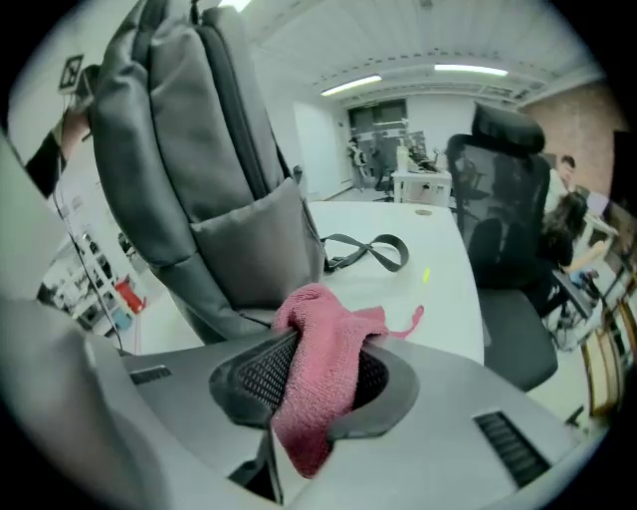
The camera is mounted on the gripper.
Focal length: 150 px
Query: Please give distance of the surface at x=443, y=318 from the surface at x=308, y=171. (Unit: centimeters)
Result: 361.6 centimeters
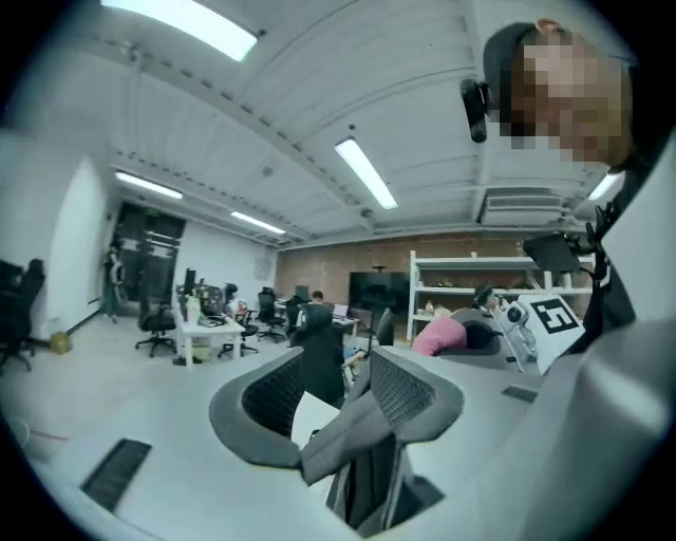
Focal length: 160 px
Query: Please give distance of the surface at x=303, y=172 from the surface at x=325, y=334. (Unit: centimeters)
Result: 197.3 centimeters
